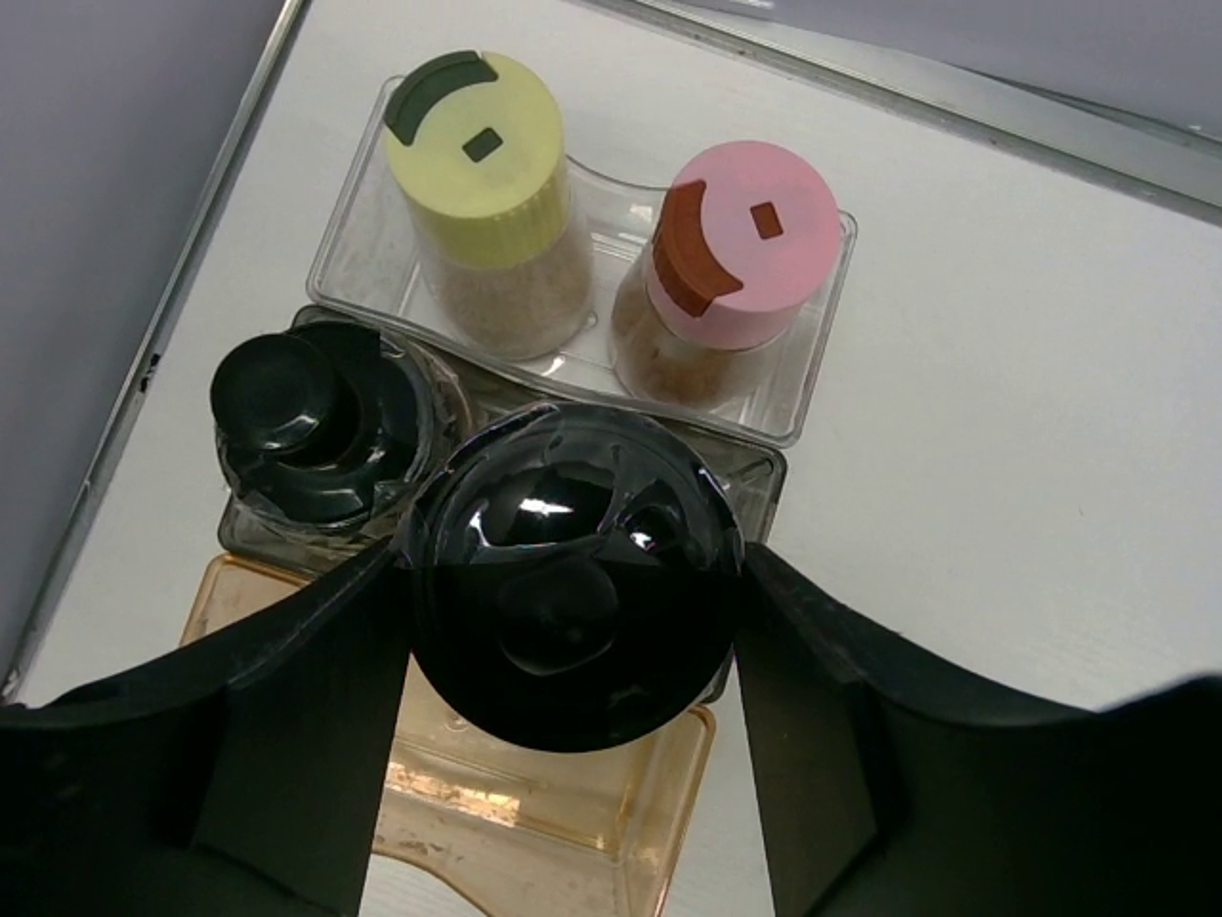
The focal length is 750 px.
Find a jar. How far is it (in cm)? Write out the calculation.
Pixel: (472, 134)
Edges: (415, 224), (569, 186)
Size in the image = √((569 - 415)² + (224 - 186)²) = 159 px
True size ≈ 4.3 cm
Depth = focal length · true size / size in the image = 750 · 4.3 / 159 = 20.3 cm
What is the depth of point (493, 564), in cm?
12.9
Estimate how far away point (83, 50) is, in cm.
25.8
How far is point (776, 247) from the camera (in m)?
0.19
